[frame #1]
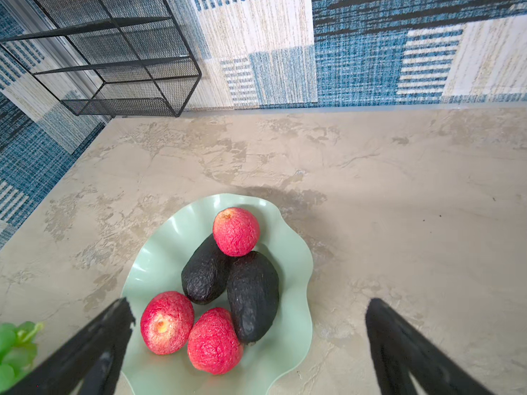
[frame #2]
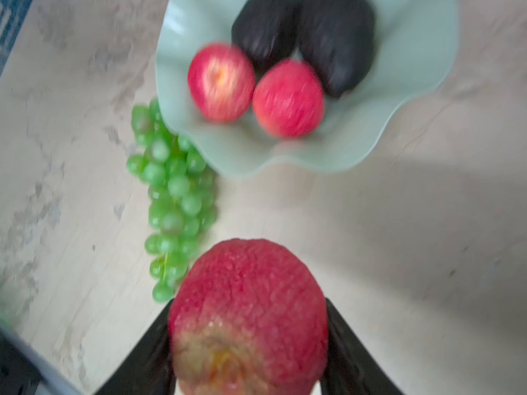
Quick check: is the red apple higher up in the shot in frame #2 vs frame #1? yes
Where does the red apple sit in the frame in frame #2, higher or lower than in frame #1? higher
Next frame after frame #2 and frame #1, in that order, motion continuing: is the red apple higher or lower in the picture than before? lower
